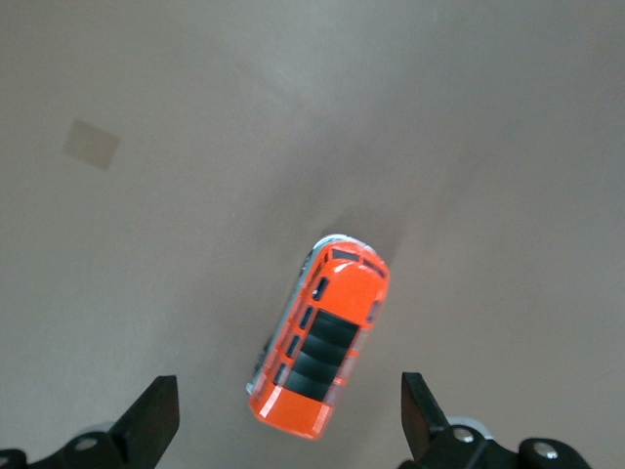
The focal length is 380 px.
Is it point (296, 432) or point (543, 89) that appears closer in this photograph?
point (296, 432)

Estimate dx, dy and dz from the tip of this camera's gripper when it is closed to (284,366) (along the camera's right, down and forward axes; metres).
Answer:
(-0.008, 0.013, 0.058)

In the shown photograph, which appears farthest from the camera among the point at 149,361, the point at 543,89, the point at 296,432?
the point at 543,89

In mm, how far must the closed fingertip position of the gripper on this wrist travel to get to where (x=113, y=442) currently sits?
73

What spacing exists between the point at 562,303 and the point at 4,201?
398mm

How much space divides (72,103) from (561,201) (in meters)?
0.347

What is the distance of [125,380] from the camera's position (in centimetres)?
25.3

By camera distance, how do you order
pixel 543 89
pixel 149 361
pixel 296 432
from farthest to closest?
1. pixel 543 89
2. pixel 149 361
3. pixel 296 432

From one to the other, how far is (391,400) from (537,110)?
23.9 centimetres

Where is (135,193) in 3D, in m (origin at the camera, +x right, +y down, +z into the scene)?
(-0.117, -0.029, 0.245)

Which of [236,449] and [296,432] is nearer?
[296,432]

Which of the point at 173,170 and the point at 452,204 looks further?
the point at 452,204

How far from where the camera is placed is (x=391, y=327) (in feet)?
0.899

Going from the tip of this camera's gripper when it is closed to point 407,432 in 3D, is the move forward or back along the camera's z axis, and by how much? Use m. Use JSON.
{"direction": "back", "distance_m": 0.025}

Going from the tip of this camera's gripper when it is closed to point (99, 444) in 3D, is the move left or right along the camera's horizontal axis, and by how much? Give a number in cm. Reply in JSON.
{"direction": "left", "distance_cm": 4.9}

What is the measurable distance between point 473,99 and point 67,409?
35.1cm

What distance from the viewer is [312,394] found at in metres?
0.224

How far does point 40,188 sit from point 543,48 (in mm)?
358

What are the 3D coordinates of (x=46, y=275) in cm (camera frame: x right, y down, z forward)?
(-17.4, 2.3, 24.2)

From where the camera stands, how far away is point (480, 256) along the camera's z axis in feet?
0.914

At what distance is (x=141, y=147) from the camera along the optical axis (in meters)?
0.243

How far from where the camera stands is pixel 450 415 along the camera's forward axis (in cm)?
28.6

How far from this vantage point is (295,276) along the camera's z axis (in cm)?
26.2

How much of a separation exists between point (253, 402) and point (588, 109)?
31.6 centimetres

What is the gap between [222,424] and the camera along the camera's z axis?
0.264 meters

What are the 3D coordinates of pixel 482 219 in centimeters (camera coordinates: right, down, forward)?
(12.3, -1.4, 27.7)

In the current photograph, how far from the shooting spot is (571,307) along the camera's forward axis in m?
0.292
